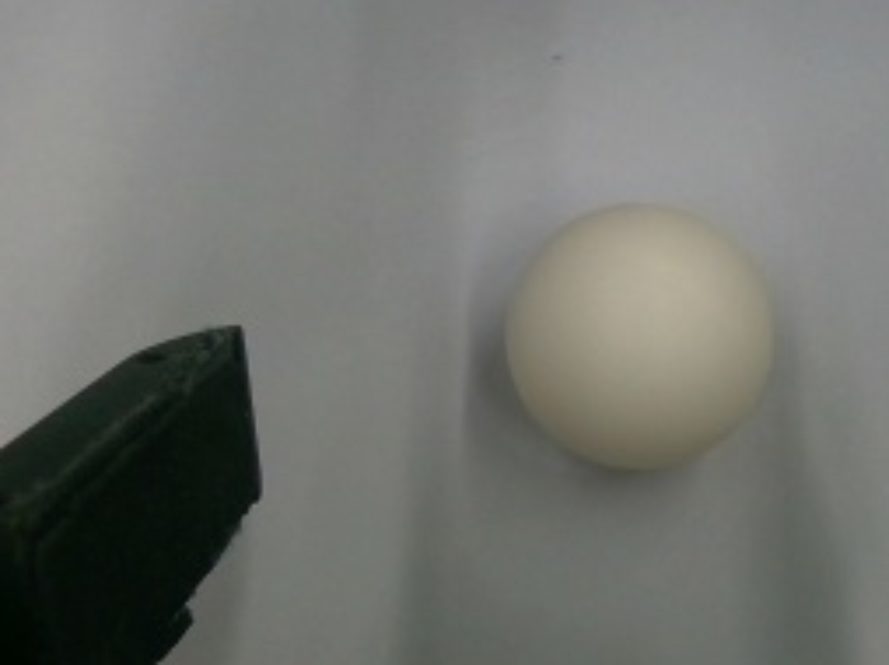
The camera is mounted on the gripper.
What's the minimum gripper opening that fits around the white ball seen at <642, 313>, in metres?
0.039 m.
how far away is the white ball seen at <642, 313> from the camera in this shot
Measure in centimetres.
10.5 cm.
